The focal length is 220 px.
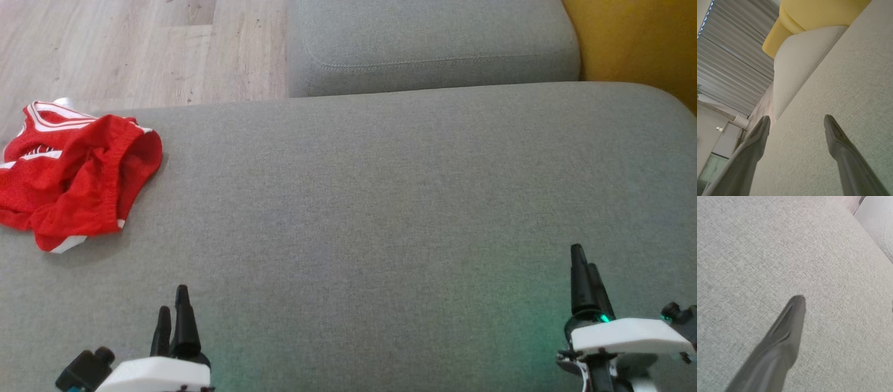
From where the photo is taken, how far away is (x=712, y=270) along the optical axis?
0.166 metres

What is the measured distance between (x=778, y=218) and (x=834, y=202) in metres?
0.171

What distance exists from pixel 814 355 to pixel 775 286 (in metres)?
0.065

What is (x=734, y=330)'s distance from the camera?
15.8 cm

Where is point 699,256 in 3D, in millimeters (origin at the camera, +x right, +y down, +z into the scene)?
(-62, -26, 165)

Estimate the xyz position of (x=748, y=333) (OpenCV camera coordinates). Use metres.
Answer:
(-0.030, 0.026, 0.163)

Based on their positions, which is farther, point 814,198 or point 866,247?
point 866,247

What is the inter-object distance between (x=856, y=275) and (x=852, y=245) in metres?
0.061

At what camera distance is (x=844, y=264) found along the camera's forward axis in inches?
10.65

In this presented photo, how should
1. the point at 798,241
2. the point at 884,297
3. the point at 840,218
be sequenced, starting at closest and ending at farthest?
the point at 798,241
the point at 884,297
the point at 840,218

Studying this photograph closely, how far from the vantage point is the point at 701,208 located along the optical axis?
183mm

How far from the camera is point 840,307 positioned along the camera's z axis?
0.741 feet

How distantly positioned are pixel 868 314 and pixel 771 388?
200 mm

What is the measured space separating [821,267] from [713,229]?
107 mm

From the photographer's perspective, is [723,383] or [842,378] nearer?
[723,383]

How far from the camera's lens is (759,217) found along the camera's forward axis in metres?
0.216

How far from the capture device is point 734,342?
0.510 ft

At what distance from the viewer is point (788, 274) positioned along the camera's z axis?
0.671ft

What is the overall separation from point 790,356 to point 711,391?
0.077 metres

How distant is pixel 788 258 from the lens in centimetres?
21.4

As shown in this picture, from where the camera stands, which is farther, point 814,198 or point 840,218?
point 840,218

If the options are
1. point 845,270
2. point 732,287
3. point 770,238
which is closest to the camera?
point 732,287

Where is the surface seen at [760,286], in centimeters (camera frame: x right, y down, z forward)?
(-2.5, -0.6, 18.2)
